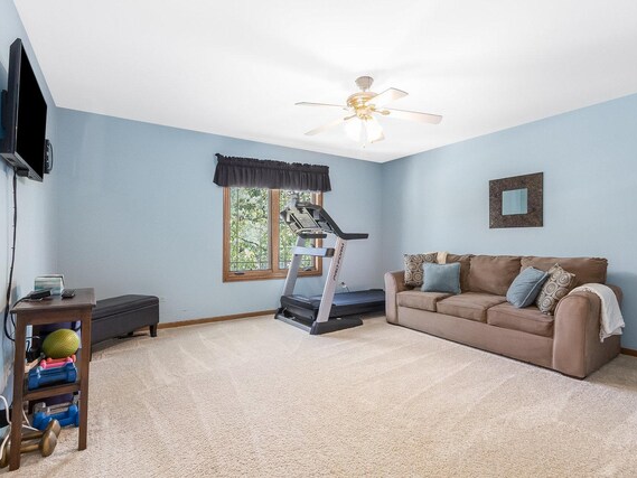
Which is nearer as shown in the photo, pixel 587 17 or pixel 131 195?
pixel 587 17

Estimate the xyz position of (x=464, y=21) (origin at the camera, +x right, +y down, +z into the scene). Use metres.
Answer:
(0.91, -1.36, 2.19)

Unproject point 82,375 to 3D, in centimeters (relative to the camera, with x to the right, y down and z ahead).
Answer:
(-125, 72, 185)

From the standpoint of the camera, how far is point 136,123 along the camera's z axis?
4096 millimetres

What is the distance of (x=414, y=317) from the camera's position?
4.19m

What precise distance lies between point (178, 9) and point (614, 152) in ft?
13.3

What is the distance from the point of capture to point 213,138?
15.0ft

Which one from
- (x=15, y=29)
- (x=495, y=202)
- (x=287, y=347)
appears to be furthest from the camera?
(x=495, y=202)

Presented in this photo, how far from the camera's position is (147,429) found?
80.1 inches

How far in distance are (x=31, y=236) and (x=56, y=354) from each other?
110 cm

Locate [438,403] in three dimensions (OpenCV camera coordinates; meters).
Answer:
(0.81, 1.11, 2.35)

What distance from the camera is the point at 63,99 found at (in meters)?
3.49

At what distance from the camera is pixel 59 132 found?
3718 mm

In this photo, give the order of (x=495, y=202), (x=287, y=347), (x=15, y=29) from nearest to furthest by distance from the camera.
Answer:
(x=15, y=29), (x=287, y=347), (x=495, y=202)

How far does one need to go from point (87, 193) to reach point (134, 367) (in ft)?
6.75

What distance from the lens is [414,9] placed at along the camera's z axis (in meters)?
2.09

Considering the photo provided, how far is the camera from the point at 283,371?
2.92 meters

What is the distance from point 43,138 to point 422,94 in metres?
3.08

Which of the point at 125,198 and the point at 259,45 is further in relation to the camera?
the point at 125,198

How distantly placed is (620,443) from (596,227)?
2408 mm

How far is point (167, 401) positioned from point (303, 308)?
2.14 metres

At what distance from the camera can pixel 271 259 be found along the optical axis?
5070 mm

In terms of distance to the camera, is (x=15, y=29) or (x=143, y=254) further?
(x=143, y=254)
